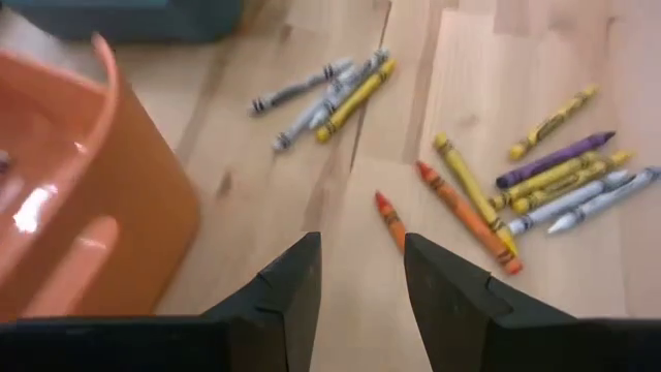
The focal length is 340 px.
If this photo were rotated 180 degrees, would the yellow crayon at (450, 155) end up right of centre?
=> No
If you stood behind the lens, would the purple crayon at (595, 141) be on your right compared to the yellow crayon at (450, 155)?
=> Yes
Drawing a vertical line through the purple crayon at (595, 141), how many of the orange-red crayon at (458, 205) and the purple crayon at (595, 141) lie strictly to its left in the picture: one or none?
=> One
